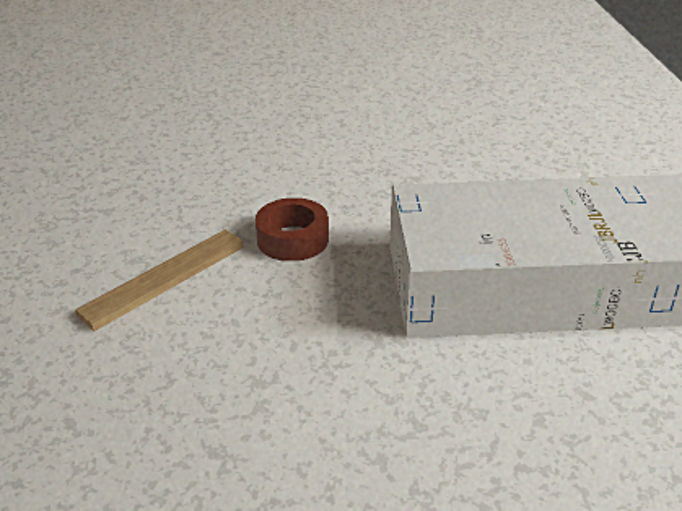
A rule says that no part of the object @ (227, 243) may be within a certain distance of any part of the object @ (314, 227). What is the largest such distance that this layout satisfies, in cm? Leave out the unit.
1.0
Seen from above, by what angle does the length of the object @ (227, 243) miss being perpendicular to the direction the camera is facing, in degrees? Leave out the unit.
46
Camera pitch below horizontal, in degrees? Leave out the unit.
37
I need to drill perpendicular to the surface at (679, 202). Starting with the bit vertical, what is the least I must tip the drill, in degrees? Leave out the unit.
0
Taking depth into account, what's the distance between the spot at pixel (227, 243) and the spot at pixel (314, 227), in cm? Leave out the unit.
6.2
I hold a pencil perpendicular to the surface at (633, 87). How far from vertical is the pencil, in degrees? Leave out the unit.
0
